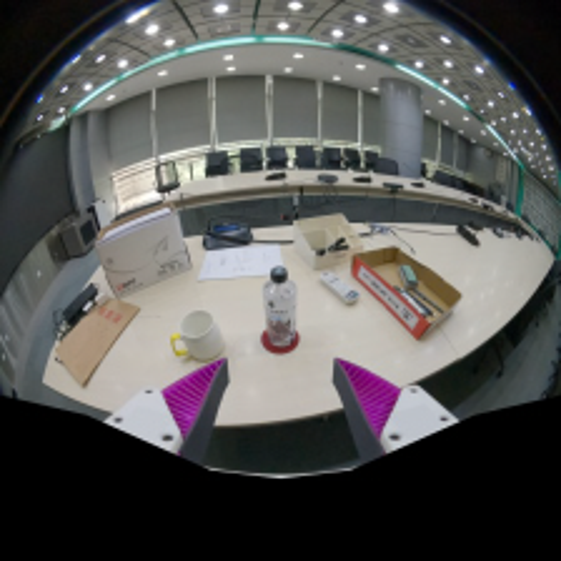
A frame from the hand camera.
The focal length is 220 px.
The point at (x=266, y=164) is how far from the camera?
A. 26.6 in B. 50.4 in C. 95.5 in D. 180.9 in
D
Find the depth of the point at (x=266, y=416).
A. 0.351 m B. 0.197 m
A
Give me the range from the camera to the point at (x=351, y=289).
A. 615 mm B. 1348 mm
A
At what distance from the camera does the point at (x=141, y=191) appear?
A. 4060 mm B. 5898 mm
A
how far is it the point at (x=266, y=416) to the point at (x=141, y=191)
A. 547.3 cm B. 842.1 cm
A
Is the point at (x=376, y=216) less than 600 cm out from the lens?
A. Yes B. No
A
